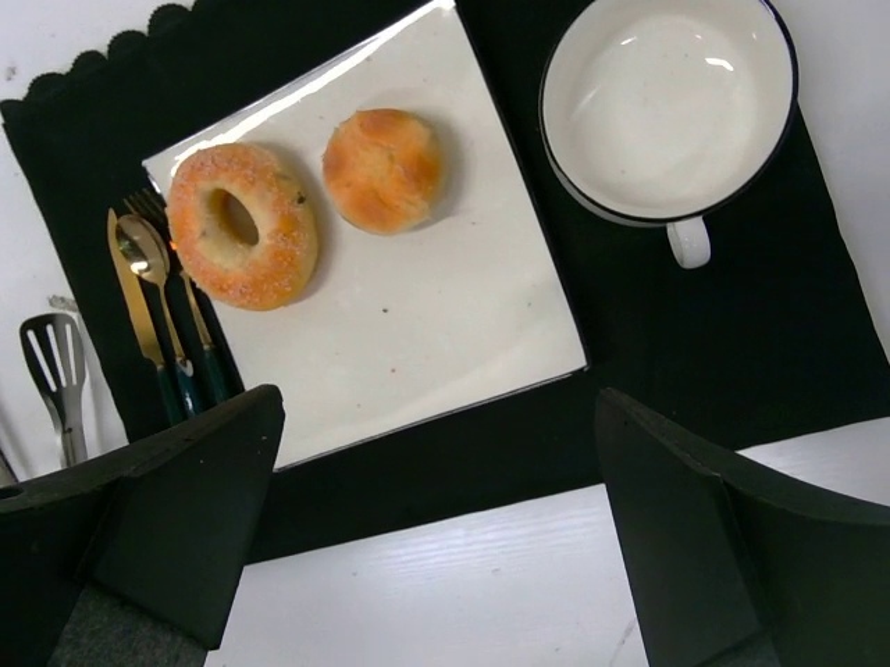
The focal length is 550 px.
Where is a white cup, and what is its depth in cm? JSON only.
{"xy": [669, 96], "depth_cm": 27.1}
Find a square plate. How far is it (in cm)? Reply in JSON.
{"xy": [440, 318], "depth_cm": 31.8}
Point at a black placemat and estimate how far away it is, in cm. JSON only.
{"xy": [753, 348], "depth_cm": 28.0}
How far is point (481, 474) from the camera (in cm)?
32.9
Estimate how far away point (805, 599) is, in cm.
5.7
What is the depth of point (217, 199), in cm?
30.7
